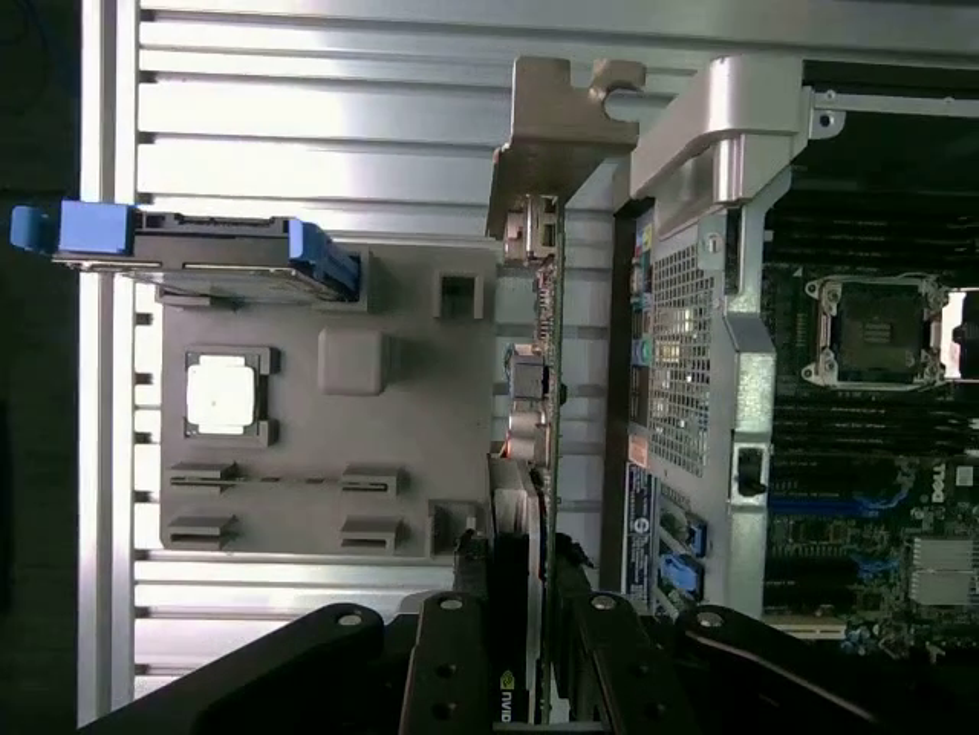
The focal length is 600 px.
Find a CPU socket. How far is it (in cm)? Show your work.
Pixel: (878, 333)
Endpoints: (816, 331), (939, 334)
Size in the image = sqrt((939 - 816)^2 + (334 - 331)^2) = 123 px
Real size ≈ 8.2 cm
Depth = focal length * real size / size in the image = 600 * 8.2 / 123 = 40.0 cm
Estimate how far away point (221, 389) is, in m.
0.382
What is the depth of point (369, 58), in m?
0.401
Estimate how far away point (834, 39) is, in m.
0.406
